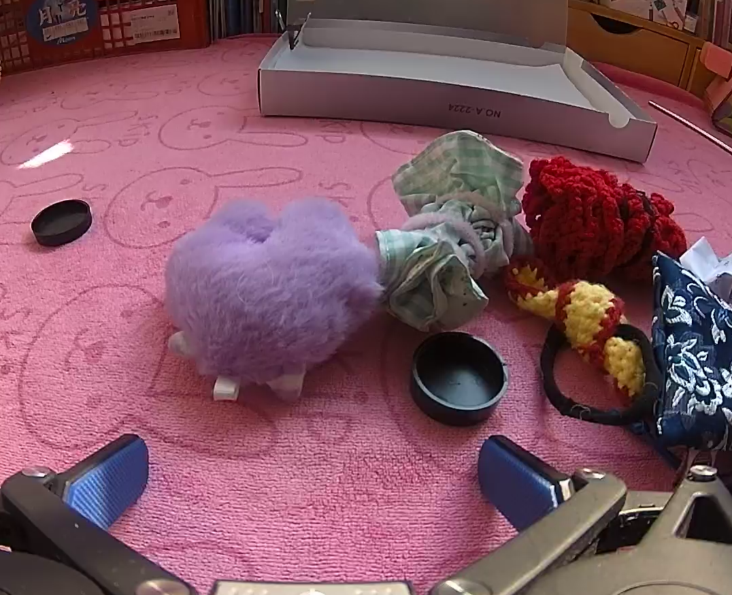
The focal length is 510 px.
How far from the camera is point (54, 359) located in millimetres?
166

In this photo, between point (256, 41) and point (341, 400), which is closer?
point (341, 400)

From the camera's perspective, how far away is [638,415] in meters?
0.150

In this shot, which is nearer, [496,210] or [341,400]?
[341,400]

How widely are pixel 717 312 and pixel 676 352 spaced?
33mm

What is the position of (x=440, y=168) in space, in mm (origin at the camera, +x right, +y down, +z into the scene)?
(32, -54, 209)

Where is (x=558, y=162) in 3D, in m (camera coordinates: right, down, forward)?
(0.084, -0.059, 0.206)

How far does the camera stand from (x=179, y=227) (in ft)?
0.769

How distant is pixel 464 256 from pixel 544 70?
42.8cm

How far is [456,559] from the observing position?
5.06 inches

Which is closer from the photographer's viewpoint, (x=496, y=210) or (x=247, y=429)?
(x=247, y=429)

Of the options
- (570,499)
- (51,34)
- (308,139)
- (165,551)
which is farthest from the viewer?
(51,34)

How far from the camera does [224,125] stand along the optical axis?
1.076 feet

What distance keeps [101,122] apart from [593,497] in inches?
15.33

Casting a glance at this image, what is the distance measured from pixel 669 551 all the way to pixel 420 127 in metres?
0.318

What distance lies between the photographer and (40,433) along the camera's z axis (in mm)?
142

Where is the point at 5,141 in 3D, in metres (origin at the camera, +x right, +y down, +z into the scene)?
(-0.283, -0.130, 0.318)

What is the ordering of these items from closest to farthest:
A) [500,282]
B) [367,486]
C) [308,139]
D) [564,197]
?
[367,486], [564,197], [500,282], [308,139]

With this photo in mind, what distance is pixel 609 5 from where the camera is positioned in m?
0.511

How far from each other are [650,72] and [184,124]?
0.573 m

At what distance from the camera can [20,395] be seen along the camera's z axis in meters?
0.152

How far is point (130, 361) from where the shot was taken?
170 millimetres

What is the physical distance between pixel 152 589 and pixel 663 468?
0.166m
